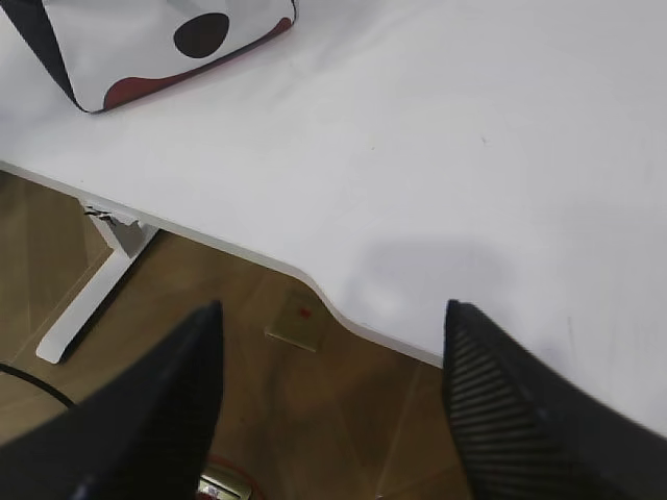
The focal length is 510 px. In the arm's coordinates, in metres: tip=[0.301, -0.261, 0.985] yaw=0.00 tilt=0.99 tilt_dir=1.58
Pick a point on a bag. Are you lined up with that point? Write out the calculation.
Bag: at (112, 52)
Going straight down, the gripper lands at: (330, 463)
Error right in the picture: about -0.180 m
Error up in the picture: about 0.316 m
Picture right, in the arm's axes = (cos(yaw), sin(yaw)) = (cos(0.00), sin(0.00)) = (1.000, 0.000)
Picture up, in the arm's axes = (-sin(yaw), cos(yaw)) = (0.000, 1.000)
Move = error right * picture right + error up * picture up = -0.180 * (1.000, 0.000) + 0.316 * (0.000, 1.000) = (-0.180, 0.316) m
New position = tip + move = (0.301, -0.261) + (-0.180, 0.316) = (0.121, 0.055) m
Length of the move = sqrt((-0.180)^2 + 0.316^2) = 0.364 m
Lined up (within 0.02 m)? 0.364 >= 0.02, so no
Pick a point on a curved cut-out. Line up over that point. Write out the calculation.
Curved cut-out: at (200, 36)
Going straight down, the gripper lands at: (330, 463)
Error right in the picture: about -0.114 m
Error up in the picture: about 0.355 m
Picture right, in the arm's axes = (cos(yaw), sin(yaw)) = (cos(0.00), sin(0.00)) = (1.000, 0.000)
Picture up, in the arm's axes = (-sin(yaw), cos(yaw)) = (0.000, 1.000)
Move = error right * picture right + error up * picture up = -0.114 * (1.000, 0.000) + 0.355 * (0.000, 1.000) = (-0.114, 0.355) m
New position = tip + move = (0.301, -0.261) + (-0.114, 0.355) = (0.187, 0.094) m
Length of the move = sqrt((-0.114)^2 + 0.355^2) = 0.373 m
Lined up before moving (within 0.02 m)? 0.373 >= 0.02, so no
